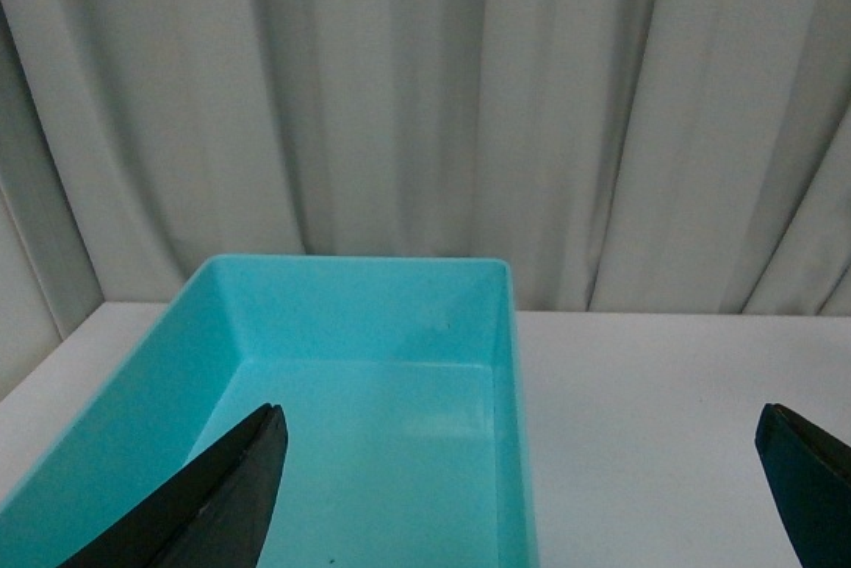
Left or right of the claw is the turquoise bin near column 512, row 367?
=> Going by the photo, right.
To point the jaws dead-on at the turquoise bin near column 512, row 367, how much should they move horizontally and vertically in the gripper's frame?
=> Move 23 millimeters to the right and 148 millimeters down.
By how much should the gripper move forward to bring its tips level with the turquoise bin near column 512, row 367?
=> Something like 202 millimeters.
